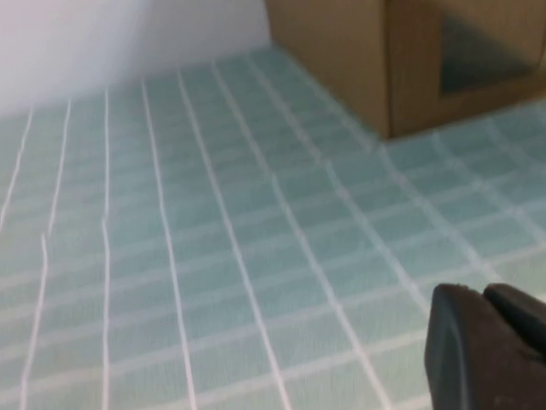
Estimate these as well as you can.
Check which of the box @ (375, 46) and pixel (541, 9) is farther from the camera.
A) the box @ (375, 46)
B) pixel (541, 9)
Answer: A)
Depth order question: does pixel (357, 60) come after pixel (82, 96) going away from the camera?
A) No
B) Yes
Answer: A)
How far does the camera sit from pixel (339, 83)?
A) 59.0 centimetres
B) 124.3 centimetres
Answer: A)
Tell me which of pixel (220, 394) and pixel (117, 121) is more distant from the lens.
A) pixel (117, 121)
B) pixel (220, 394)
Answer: A)
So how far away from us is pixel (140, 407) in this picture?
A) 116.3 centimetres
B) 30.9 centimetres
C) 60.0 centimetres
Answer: B)
